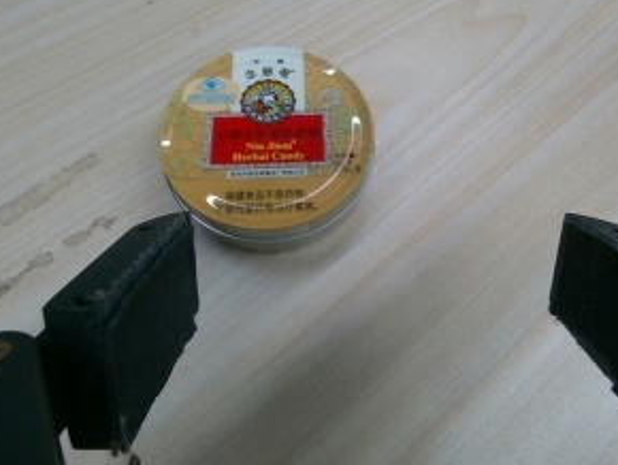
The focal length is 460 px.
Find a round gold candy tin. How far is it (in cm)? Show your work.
Pixel: (267, 133)
Opposite edges: (196, 72), (340, 217)
Size in pixels = sqrt((340 - 196)^2 + (217 - 72)^2) = 204 px
Real size: about 7.1 cm
Distance from the camera = focal length * real size / size in pixels = 460 * 7.1 / 204 = 16.0 cm
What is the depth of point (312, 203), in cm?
14.1
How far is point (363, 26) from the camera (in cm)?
20.1
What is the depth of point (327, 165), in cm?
14.7
